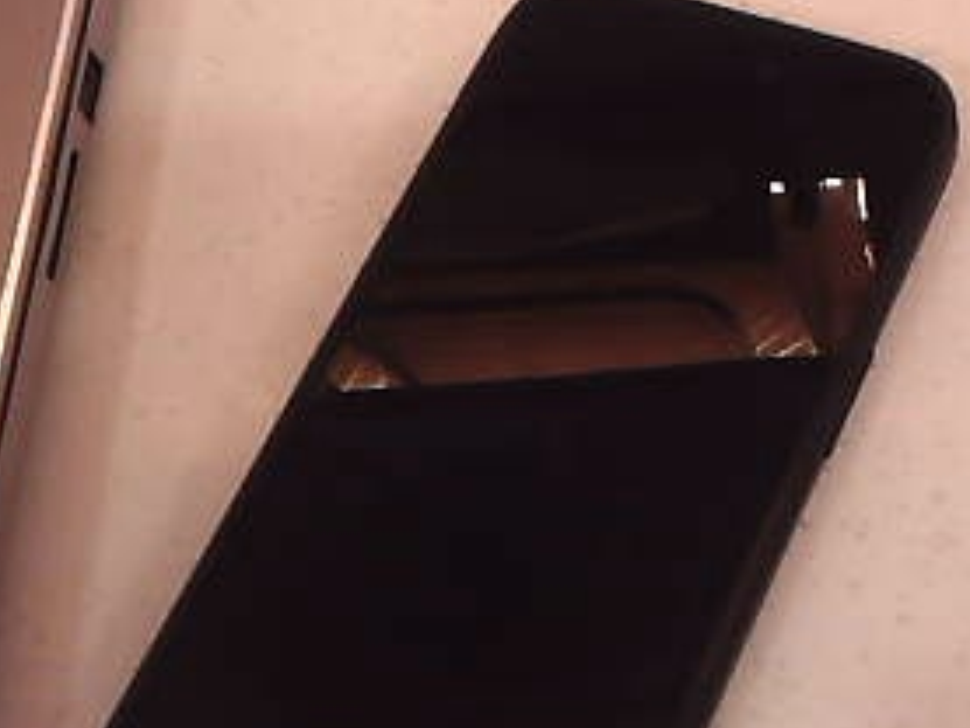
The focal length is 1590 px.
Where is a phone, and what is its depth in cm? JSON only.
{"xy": [456, 624], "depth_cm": 23.0}
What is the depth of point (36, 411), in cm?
27.4
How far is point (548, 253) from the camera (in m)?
0.254
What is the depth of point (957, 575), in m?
0.227
